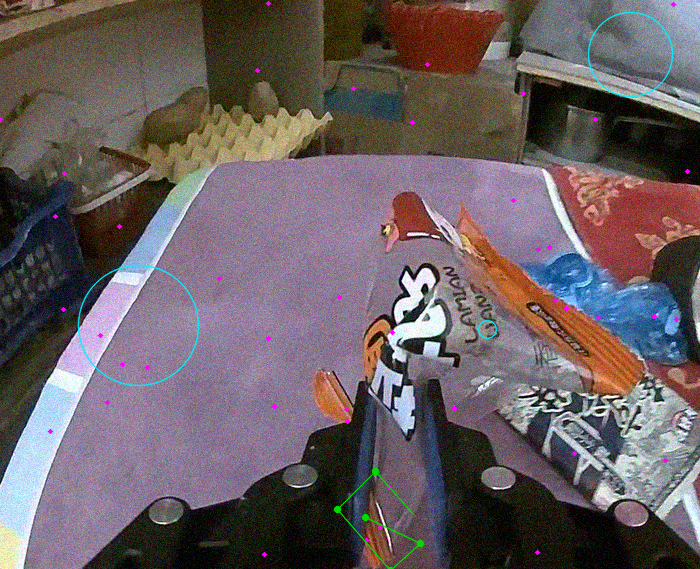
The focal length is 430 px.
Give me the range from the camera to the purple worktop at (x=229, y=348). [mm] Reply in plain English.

Around 248 millimetres.

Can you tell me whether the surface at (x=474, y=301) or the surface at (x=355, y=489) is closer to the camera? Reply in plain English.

That would be the surface at (x=355, y=489).

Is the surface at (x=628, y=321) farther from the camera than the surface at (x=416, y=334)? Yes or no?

Yes.

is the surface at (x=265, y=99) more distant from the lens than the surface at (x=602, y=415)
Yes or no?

Yes.

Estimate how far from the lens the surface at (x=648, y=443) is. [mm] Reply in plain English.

That's 168 millimetres.

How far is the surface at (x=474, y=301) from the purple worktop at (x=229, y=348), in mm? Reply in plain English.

I'd say 173 millimetres.

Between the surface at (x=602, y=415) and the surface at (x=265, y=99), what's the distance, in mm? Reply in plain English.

I'd say 702 millimetres.

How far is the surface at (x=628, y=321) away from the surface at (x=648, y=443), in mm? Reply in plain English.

I'd say 76 millimetres.

